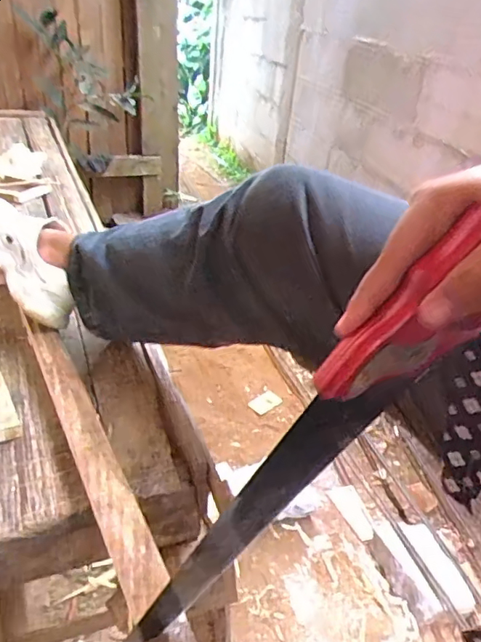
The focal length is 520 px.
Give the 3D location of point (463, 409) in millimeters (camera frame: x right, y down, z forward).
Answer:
(177, 70, 424)

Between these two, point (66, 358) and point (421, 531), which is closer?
point (66, 358)

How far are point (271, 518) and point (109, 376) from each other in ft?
2.42

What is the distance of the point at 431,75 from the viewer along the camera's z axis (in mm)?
1436

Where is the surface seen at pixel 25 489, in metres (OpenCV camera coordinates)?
(-0.235, 0.184, 0.567)

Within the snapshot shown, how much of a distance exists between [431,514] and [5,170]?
4.806 ft

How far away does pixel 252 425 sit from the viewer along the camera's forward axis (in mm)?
1512

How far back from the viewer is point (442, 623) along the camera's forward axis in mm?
1104

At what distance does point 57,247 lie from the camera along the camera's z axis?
74.8 centimetres

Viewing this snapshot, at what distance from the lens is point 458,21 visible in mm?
1350

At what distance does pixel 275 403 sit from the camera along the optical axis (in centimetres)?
158.2

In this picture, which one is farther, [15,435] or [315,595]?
[315,595]

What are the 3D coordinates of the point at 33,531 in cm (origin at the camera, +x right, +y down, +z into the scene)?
(-21.2, 21.6, 53.3)

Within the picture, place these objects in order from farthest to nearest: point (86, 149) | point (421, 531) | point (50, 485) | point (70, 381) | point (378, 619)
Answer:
point (86, 149) > point (421, 531) > point (378, 619) > point (70, 381) > point (50, 485)

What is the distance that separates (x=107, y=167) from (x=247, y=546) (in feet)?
6.29

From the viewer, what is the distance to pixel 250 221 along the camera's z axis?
0.53m

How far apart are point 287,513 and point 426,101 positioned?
3.882 ft

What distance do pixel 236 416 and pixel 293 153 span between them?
5.463ft

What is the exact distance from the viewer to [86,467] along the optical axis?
0.56 metres

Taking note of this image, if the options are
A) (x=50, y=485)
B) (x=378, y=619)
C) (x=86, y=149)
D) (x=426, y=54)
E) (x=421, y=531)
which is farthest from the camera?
(x=86, y=149)

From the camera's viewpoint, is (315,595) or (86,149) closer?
(315,595)

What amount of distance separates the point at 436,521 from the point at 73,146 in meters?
2.00

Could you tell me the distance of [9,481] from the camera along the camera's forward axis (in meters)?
0.58
